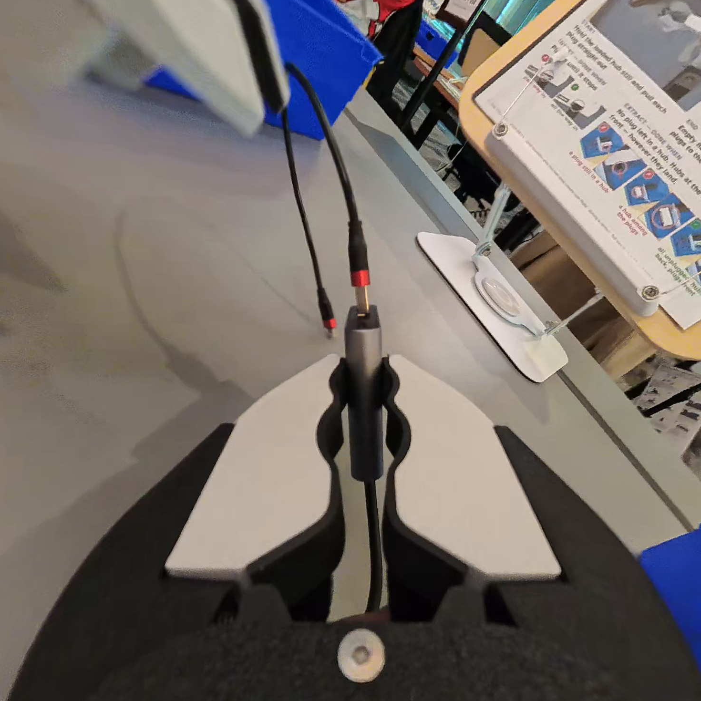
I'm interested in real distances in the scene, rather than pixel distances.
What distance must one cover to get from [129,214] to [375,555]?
22.9 centimetres

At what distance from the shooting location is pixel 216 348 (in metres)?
0.208

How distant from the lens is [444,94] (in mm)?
2338

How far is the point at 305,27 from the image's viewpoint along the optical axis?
1.191ft

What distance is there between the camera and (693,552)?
10.02 inches

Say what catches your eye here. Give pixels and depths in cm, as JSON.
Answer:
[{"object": "red-collared USB plug", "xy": [359, 273], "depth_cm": 13.1}, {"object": "hub", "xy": [363, 407], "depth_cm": 11.9}]

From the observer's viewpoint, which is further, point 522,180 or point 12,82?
point 522,180

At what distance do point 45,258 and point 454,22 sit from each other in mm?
1258

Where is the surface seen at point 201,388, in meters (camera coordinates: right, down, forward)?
(-0.072, 0.020, 0.188)

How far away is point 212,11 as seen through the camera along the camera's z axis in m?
0.096

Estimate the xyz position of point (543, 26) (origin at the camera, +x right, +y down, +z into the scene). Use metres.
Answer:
(0.179, -0.293, 0.382)

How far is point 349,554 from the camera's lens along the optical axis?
171mm

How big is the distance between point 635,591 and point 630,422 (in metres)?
0.568

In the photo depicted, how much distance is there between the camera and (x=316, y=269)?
0.930ft

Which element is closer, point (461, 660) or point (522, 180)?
point (461, 660)

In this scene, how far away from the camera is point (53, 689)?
0.046 meters

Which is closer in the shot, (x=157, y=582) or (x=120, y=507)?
(x=157, y=582)

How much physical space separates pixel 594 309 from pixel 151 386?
1.686 m
